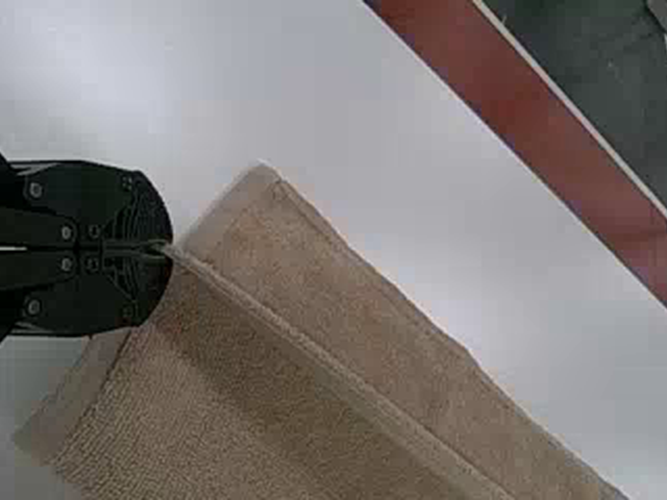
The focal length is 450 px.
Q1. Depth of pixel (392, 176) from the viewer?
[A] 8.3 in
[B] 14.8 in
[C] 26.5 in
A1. [B]

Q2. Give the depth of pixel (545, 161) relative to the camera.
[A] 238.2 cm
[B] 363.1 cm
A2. [A]

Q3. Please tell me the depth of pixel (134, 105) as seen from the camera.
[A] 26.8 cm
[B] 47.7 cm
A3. [A]

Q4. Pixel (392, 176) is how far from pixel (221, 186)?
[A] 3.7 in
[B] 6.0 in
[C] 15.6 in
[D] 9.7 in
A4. [B]

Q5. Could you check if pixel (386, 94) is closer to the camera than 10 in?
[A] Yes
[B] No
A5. [B]

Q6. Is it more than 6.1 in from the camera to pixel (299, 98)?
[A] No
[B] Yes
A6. [B]

